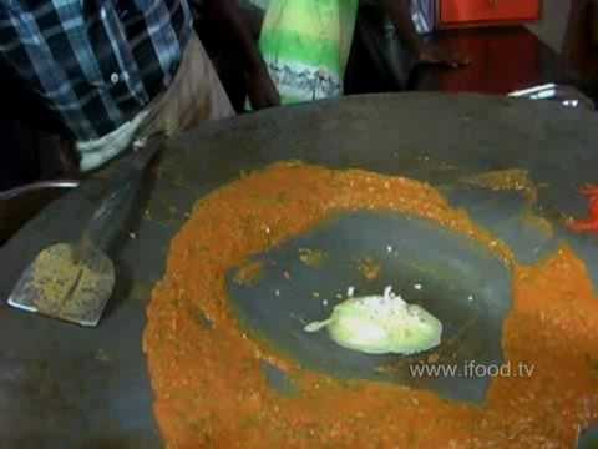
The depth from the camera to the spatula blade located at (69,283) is 1.44m.
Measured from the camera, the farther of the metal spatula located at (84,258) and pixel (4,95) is pixel (4,95).
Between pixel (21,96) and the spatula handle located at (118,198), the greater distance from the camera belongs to pixel (21,96).
